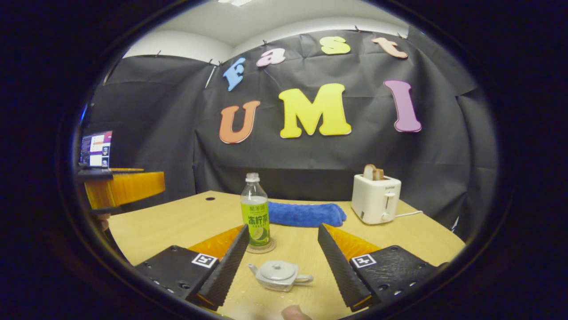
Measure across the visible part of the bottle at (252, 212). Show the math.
Real size ≈ 5.8 cm
Endpoints: (241, 214), (268, 211)
Apparent size = √((268 − 241)² + (214 − 211)²) = 27 px
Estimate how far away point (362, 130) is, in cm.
55.2
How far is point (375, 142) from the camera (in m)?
0.533
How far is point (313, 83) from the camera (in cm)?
62.3
